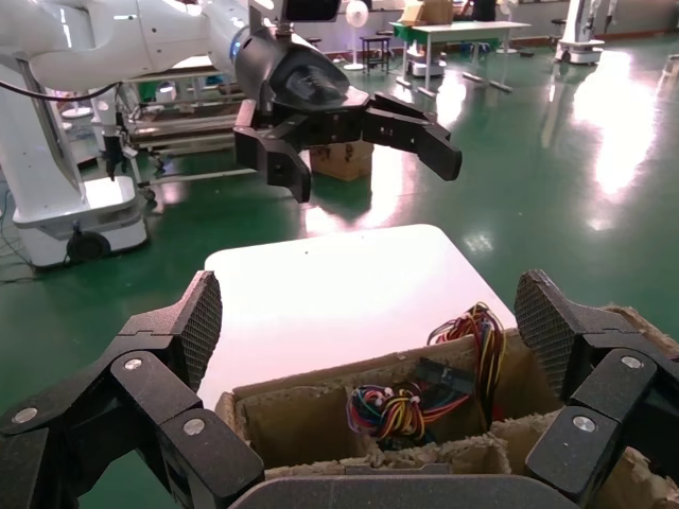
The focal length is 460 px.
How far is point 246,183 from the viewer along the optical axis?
3120mm

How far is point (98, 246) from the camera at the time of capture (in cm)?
229.8

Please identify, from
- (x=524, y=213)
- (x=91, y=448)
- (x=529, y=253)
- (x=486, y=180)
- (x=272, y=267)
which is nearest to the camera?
(x=91, y=448)

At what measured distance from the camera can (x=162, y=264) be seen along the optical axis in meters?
2.298

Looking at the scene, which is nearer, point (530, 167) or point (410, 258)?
point (410, 258)

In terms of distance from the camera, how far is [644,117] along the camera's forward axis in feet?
13.146

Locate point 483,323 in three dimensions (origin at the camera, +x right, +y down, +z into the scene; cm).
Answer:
(13.3, 6.5, 42.9)

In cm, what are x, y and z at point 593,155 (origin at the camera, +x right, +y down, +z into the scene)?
(181.6, -71.0, 331.1)

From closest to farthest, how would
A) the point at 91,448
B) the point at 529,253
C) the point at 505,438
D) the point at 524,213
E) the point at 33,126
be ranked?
the point at 91,448
the point at 505,438
the point at 33,126
the point at 529,253
the point at 524,213

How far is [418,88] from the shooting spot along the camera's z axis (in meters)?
5.274

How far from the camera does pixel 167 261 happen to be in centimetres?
232.3

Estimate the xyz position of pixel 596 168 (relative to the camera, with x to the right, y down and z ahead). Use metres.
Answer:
(1.730, -0.582, 3.115)

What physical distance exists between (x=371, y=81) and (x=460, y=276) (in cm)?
523.4

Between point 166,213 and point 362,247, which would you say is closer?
point 362,247

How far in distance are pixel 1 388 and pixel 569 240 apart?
2.555 metres

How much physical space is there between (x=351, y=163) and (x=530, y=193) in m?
1.124

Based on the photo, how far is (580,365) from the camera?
0.113 metres

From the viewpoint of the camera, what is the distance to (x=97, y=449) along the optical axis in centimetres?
9.3

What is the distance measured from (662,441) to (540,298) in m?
0.047

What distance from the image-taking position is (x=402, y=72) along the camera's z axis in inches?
237.02

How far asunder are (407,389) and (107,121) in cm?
275.8

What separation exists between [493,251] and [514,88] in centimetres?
344.3

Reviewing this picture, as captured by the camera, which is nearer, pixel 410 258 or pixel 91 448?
pixel 91 448
